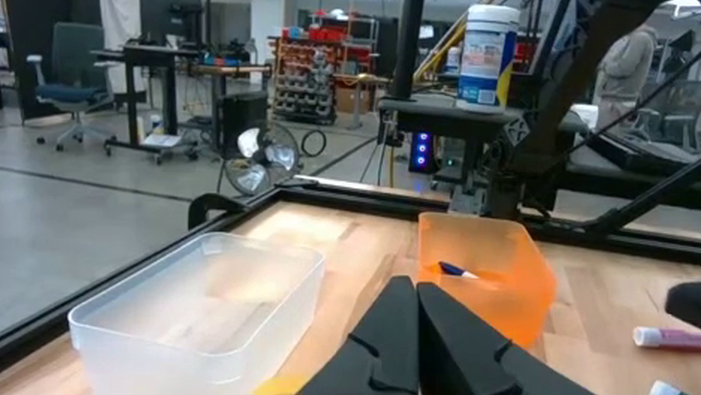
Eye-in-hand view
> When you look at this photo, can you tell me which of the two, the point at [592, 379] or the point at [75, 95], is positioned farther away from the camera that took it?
the point at [75, 95]
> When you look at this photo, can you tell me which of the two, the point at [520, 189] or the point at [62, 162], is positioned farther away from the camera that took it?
the point at [62, 162]
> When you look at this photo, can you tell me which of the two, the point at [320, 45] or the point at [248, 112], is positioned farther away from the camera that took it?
the point at [320, 45]
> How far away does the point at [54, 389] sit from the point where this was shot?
~1.2 feet
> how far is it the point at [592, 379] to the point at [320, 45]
~15.3 feet
